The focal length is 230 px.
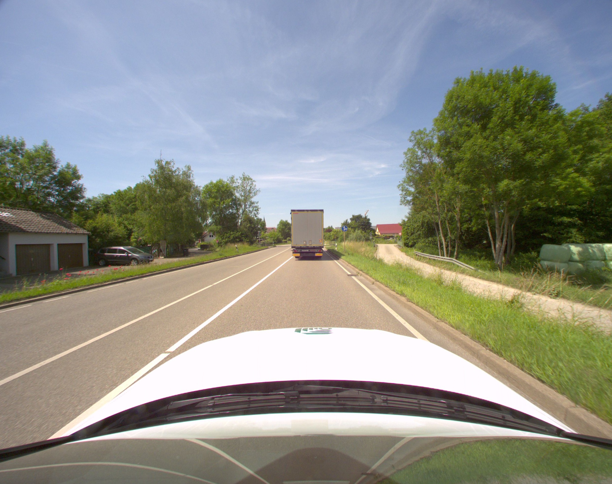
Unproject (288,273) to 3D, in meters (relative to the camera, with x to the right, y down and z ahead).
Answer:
(-1.03, 1.53, 10.73)

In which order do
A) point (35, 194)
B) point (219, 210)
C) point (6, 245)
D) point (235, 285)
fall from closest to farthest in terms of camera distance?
point (235, 285), point (6, 245), point (35, 194), point (219, 210)

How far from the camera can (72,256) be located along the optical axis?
19773mm

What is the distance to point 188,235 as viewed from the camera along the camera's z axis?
109 feet

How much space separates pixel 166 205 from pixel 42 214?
1097 centimetres

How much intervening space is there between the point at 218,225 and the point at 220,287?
4719cm

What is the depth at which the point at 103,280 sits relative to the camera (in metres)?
8.58

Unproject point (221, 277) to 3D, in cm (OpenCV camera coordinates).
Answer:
(-383, 156, 985)

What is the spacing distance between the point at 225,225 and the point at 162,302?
4997cm

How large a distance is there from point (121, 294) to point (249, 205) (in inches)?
2046

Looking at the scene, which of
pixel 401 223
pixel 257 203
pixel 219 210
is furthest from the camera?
pixel 257 203

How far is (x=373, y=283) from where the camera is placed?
791 cm

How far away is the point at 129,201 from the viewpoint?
188 ft

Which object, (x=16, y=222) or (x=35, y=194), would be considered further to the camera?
(x=35, y=194)

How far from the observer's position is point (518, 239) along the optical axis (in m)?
26.7

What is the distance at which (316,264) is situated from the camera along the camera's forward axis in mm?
14874

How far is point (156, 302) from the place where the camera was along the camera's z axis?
19.0 ft

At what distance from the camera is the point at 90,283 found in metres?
8.07

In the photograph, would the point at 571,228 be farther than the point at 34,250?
Yes

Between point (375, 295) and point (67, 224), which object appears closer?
point (375, 295)

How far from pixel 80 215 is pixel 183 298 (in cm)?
2466

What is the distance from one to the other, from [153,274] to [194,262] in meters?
4.63

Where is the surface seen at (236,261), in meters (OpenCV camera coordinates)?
(-5.91, 1.62, 18.30)
